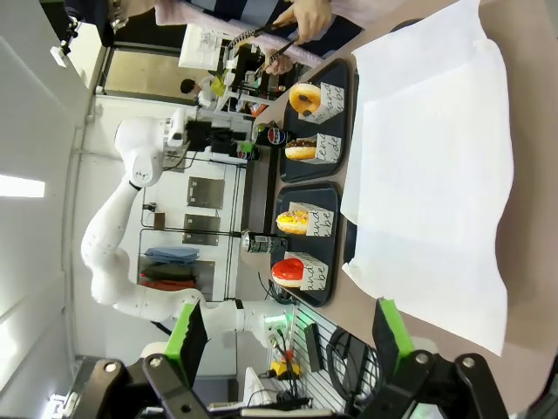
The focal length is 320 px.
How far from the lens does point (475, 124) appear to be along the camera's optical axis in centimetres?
30.7

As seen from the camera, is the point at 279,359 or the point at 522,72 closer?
the point at 522,72

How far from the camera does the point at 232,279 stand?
3353mm

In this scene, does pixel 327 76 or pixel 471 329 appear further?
pixel 327 76

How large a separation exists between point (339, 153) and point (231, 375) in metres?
3.194

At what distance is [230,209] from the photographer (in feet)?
10.848

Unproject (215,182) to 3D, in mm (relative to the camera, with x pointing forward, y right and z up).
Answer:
(3250, -608, 379)

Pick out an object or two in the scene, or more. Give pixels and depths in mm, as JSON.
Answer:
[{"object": "white paper", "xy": [428, 174], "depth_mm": 382}]

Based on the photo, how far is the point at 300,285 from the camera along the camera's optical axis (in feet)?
2.000

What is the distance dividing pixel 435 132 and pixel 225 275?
313.1 cm

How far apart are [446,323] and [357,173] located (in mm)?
278

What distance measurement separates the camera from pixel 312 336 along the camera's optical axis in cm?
87.8

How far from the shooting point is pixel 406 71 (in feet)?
1.364

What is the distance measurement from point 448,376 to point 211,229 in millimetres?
3259

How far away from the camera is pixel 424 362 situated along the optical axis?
84 millimetres

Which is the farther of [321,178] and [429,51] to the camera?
[321,178]

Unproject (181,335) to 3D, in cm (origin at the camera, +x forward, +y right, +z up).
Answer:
(10.9, -3.4, -4.3)

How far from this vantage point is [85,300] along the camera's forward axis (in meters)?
2.888
